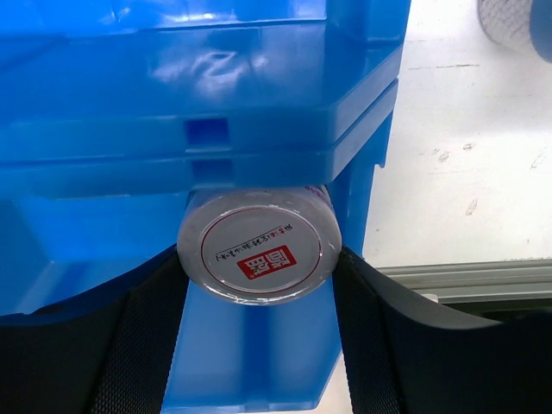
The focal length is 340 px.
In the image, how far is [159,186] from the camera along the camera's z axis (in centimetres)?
8.9

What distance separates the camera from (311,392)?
17.4 cm

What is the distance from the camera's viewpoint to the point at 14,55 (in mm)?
134

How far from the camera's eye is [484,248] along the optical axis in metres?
0.265

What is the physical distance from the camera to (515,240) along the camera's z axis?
260 millimetres

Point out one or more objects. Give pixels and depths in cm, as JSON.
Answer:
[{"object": "silver-lidded cylinder", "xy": [260, 248], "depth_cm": 12.3}]

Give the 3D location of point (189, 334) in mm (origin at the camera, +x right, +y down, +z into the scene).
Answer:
(-53, 74, 204)

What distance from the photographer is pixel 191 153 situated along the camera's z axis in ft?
0.275

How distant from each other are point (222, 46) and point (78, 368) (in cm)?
11.5

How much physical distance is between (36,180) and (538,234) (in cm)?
31.6

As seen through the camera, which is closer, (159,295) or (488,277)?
(159,295)

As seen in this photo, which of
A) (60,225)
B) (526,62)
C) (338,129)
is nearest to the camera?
(338,129)

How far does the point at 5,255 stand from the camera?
0.687 feet

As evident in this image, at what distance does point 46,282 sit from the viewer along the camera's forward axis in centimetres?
23.7

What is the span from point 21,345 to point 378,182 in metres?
0.207

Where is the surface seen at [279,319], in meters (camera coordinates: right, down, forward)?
(0.002, 0.066, 0.209)

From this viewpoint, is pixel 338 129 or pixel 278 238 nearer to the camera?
pixel 338 129

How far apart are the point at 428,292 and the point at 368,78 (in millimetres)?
254
